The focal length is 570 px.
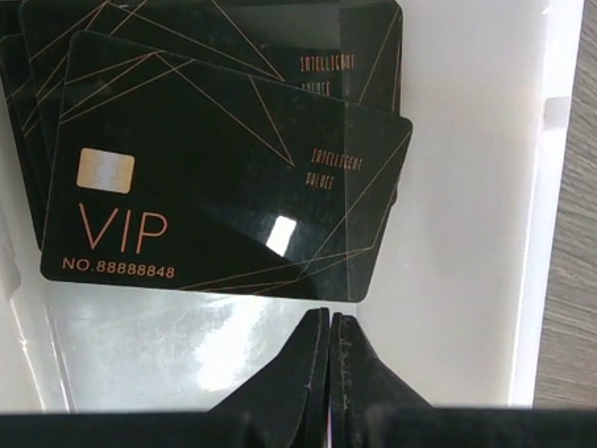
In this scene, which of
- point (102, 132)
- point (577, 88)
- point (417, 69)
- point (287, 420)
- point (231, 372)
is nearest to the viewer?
point (287, 420)

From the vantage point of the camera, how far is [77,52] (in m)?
0.119

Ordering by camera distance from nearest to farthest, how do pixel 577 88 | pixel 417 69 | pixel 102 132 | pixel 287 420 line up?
pixel 287 420, pixel 102 132, pixel 417 69, pixel 577 88

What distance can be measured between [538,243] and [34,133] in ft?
0.367

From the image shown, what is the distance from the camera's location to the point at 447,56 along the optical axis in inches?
5.37

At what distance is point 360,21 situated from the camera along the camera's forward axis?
142mm

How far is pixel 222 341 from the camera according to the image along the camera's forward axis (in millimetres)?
189

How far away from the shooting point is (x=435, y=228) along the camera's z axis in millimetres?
154

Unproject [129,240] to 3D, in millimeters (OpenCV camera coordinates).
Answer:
(-38, 4, 133)

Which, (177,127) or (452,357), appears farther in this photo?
(452,357)

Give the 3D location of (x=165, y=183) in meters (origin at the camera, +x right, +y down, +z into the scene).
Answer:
(-0.030, -0.009, 0.132)

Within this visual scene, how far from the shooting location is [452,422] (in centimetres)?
3.3

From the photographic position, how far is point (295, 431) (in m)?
0.070

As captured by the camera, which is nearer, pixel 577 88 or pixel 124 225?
pixel 124 225

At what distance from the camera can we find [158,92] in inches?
4.98

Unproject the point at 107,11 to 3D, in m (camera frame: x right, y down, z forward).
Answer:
(-0.038, -0.043, 0.119)

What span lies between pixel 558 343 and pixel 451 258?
14.9cm

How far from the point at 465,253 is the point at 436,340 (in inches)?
1.25

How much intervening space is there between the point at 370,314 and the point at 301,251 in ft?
0.184

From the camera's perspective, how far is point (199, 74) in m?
0.129

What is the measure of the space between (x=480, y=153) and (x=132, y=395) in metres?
0.129

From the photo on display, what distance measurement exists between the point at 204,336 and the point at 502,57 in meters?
0.123

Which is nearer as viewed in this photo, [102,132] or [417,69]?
[102,132]
